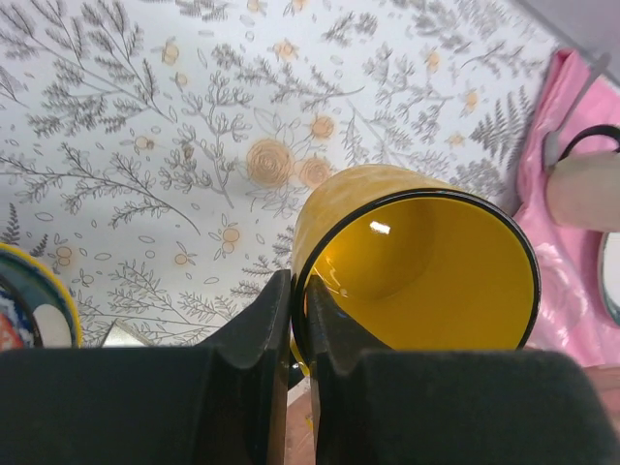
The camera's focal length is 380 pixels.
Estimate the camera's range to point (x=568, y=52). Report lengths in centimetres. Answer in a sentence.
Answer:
The range from the camera to point (x=568, y=52) is 40 centimeters.
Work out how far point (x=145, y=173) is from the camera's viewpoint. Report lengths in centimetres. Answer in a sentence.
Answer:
Relative to the camera, point (x=145, y=173) sits at a depth of 28 centimeters.
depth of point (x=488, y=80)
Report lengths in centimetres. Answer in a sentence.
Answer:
Point (x=488, y=80) is at a depth of 38 centimeters.
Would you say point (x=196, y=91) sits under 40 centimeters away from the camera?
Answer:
yes
